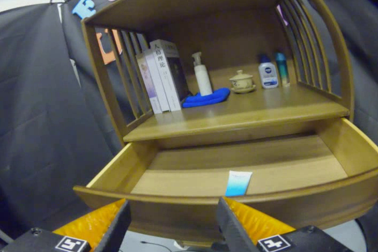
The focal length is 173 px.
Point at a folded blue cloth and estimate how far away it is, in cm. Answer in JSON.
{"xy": [206, 97], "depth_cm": 52.0}
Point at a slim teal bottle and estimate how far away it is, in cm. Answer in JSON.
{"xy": [282, 69], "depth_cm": 48.0}
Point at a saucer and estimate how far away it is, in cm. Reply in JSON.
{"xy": [242, 81], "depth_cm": 51.1}
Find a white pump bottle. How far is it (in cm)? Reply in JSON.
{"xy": [202, 74], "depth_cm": 56.5}
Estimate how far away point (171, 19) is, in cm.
48.9
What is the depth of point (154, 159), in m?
0.489
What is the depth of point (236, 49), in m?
0.520
